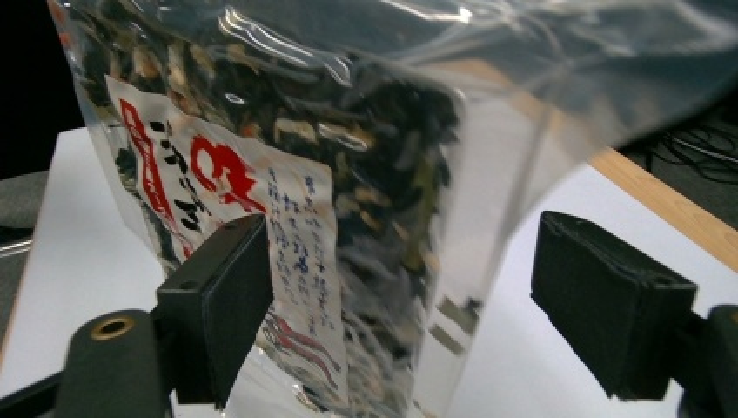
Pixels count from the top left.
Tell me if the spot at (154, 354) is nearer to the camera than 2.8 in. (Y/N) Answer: Y.
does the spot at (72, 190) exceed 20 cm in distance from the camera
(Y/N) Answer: Y.
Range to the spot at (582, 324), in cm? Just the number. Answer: 8.1
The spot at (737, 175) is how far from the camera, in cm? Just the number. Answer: 141.3
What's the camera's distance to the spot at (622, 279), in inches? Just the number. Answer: 2.7
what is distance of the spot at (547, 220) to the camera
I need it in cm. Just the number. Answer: 9.3
